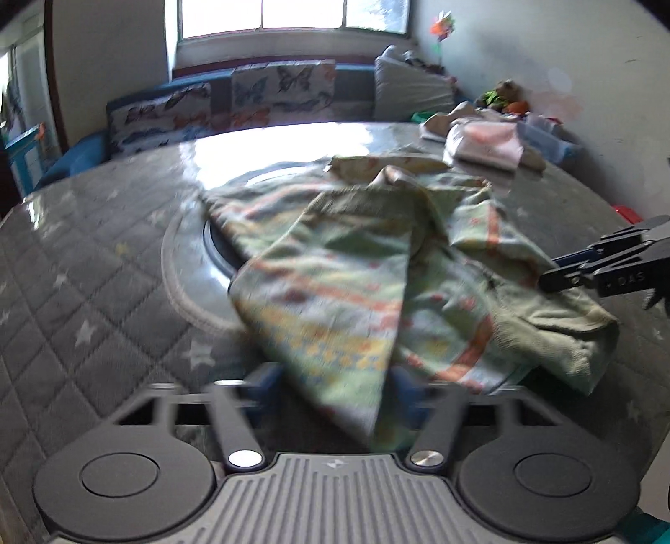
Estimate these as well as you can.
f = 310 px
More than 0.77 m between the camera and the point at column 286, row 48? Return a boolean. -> true
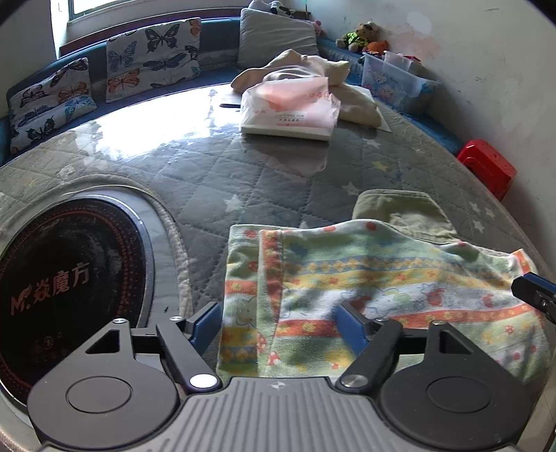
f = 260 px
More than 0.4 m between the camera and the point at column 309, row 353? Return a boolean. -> false
